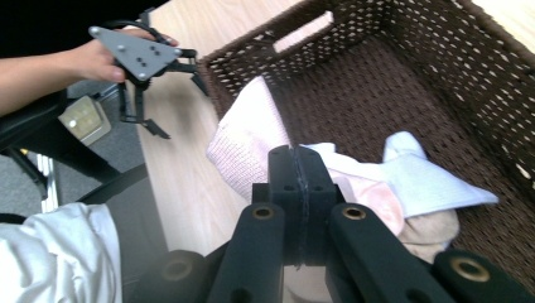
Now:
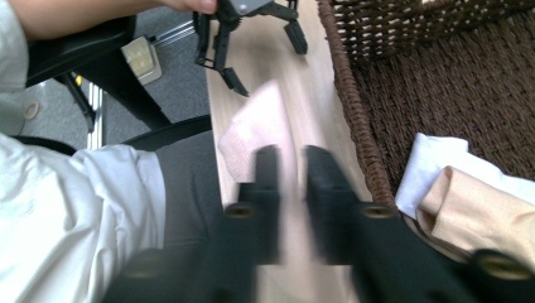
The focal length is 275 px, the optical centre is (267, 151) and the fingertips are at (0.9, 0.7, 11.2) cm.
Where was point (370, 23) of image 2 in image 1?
[245, 71]
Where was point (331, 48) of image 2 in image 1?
[211, 96]
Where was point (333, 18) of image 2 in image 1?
[210, 76]
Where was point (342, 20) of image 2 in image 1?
[223, 73]
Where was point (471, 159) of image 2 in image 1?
[336, 156]
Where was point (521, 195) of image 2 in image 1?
[366, 175]
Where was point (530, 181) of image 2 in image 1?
[375, 163]
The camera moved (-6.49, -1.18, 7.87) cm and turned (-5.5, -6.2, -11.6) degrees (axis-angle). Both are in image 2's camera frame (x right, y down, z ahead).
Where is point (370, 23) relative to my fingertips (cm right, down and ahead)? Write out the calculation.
Same point in image 1: (245, 71)
Lens distortion: small
With the camera's turn undone = (245, 71) rotated by (5.5, 6.2, 11.6) degrees = (294, 42)
Disparity in x = 294 - 370 = -76 px
Pixels from centre = 294 - 267 = 27 px
Depth = (focal length * move right - pixels from centre * move ahead) / disparity = (275 * (-6.49) - 27 * 7.87) / (-76) = (-1784.75 - 212.49) / (-76) = -1997.24 / (-76) = 26.3 cm
Right of the camera = (x - centre x) * depth / focal length = (370 - 267) * 26.3 / 275 = 9.9 cm
Down from the camera = (y - centre y) * depth / focal length = (23 - 151) * 26.3 / 275 = -12.2 cm
From the fingertips = (right, down, depth) - fingertips = (9.9, -12.2, 26.3) - (0.9, 0.7, 11.2) = (9.0, -12.9, 15.1) cm
Between the fingers? no
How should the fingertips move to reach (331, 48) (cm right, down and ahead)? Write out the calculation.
Same point in image 1: (211, 96)
Lens distortion: small
With the camera's turn undone = (211, 96) rotated by (5.5, 6.2, 11.6) degrees = (255, 62)
Disparity in x = 255 - 331 = -76 px
Pixels from centre = 255 - 267 = -12 px
Depth = (focal length * move right - pixels from centre * move ahead) / disparity = (275 * (-6.49) - (-12) * 7.87) / (-76) = (-1784.75 - (-94.44)) / (-76) = -1690.31 / (-76) = 22.2 cm
Right of the camera = (x - centre x) * depth / focal length = (331 - 267) * 22.2 / 275 = 5.2 cm
Down from the camera = (y - centre y) * depth / focal length = (48 - 151) * 22.2 / 275 = -8.3 cm
From the fingertips = (right, down, depth) - fingertips = (5.2, -8.3, 22.2) - (0.9, 0.7, 11.2) = (4.3, -9.0, 11.0) cm
Between the fingers? no
